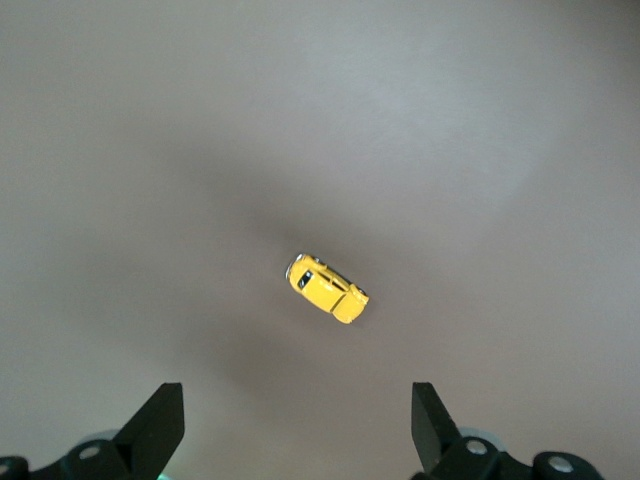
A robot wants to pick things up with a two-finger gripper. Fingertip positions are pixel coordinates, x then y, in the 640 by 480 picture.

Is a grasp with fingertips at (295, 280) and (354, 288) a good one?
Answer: No

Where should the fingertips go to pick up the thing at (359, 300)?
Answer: [[312, 310], [345, 262]]

